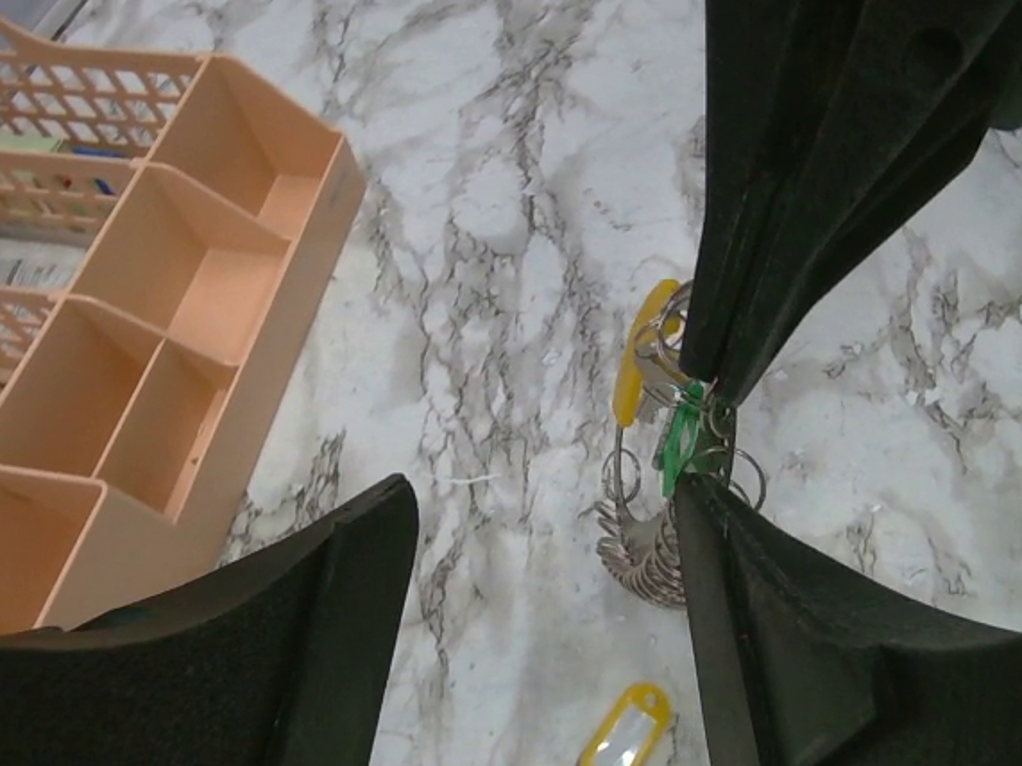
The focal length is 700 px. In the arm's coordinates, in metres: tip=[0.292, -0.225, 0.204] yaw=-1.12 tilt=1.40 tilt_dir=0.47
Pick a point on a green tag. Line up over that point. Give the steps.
Green tag: at (681, 439)
Going straight down, the gripper lands at: (592, 655)
Error right in the image ~ 0.030 m
Error up in the image ~ 0.016 m
Image right, in the arm's axes = (cos(yaw), sin(yaw)) = (cos(-1.12), sin(-1.12)) = (0.436, -0.900)
Image up, in the arm's axes = (-sin(yaw), cos(yaw)) = (0.900, 0.436)
Move = error right * image right + error up * image up = 0.030 * (0.436, -0.900) + 0.016 * (0.900, 0.436) = (0.027, -0.020) m
New position = tip + move = (0.292, -0.225) + (0.027, -0.020) = (0.319, -0.245) m
Length of the move = sqrt(0.027**2 + (-0.020)**2) = 0.034 m
Lined up before the move (within 0.02 m)? 0.034 >= 0.02, so no
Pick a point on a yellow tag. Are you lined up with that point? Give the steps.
Yellow tag: at (623, 752)
Going straight down, the gripper lands at: (592, 655)
Error right in the image ~ 0.013 m
Error up in the image ~ -0.040 m
Image right, in the arm's axes = (cos(yaw), sin(yaw)) = (cos(-1.12), sin(-1.12)) = (0.436, -0.900)
Image up, in the arm's axes = (-sin(yaw), cos(yaw)) = (0.900, 0.436)
Move = error right * image right + error up * image up = 0.013 * (0.436, -0.900) + (-0.040) * (0.900, 0.436) = (-0.030, -0.029) m
New position = tip + move = (0.292, -0.225) + (-0.030, -0.029) = (0.262, -0.254) m
Length of the move = sqrt((-0.030)**2 + (-0.029)**2) = 0.042 m
Lined up (within 0.02 m)? 0.042 >= 0.02, so no
